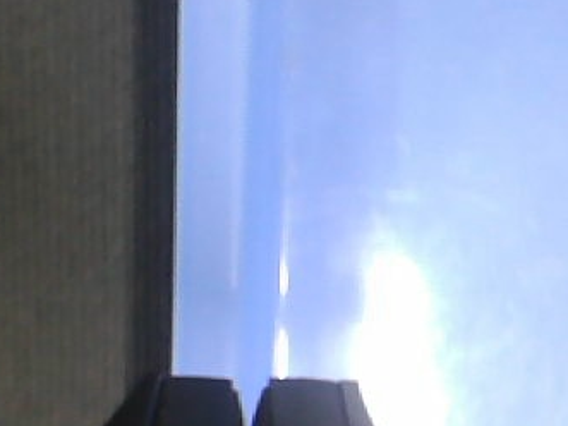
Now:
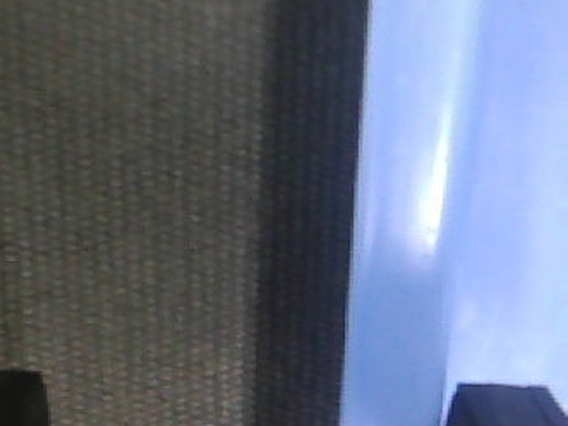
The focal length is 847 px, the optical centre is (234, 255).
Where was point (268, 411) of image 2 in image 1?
[144, 255]
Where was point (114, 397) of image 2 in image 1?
[24, 243]
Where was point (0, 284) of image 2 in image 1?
out of view
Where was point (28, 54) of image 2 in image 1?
out of view
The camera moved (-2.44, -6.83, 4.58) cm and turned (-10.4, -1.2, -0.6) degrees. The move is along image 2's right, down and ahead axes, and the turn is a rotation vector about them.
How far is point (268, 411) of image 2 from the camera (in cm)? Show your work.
Match in image 1: (144, 255)
Lens distortion: small
Without the rotation = (144, 255) rotated by (10.4, 1.2, 0.6) degrees = (161, 99)
Shift in y = 99 - 411 = -312 px
Pixels from centre = 99 - 255 = -156 px
Depth = (focal length * move down - pixels from centre * move ahead) / shift = (847 * (-6.83) - (-156) * 4.58) / (-312) = (-5785.01 - (-714.48)) / (-312) = -5070.53 / (-312) = 16.3 cm
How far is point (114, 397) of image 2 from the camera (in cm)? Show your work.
Match in image 1: (24, 243)
Lens distortion: small
Without the rotation = (24, 243) rotated by (10.4, 1.2, 0.6) degrees = (40, 85)
Shift in y = 85 - 397 = -312 px
Pixels from centre = 85 - 255 = -170 px
Depth = (focal length * move down - pixels from centre * move ahead) / shift = (847 * (-6.83) - (-170) * 4.58) / (-312) = (-5785.01 - (-778.6)) / (-312) = -5006.41 / (-312) = 16.0 cm
